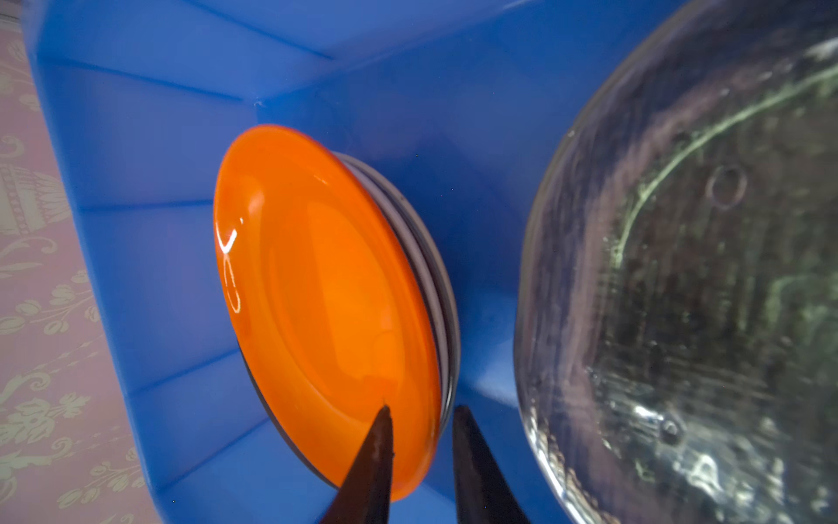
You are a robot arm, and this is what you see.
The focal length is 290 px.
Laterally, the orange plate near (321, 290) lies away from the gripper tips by 53 mm to the left.
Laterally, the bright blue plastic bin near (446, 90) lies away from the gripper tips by 10 mm to the right.
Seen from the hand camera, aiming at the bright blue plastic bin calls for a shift up.
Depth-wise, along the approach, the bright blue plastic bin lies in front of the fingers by 72 mm.
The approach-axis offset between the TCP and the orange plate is 69 mm.
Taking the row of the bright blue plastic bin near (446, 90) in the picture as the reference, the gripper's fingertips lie below it.
